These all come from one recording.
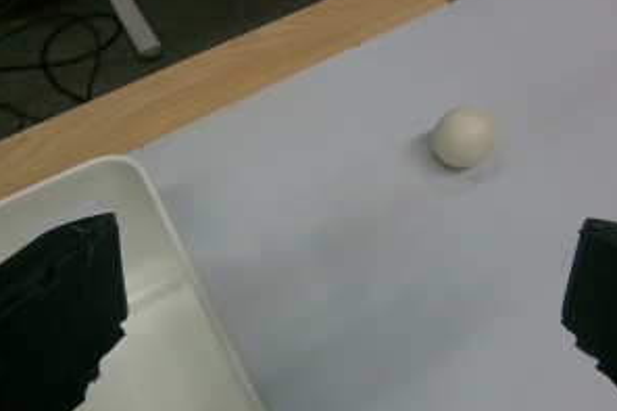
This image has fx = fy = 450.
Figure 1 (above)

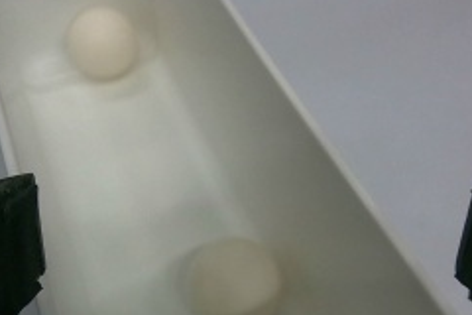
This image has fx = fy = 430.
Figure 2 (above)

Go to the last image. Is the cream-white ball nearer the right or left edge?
Left.
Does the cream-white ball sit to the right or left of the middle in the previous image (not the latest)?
Right.
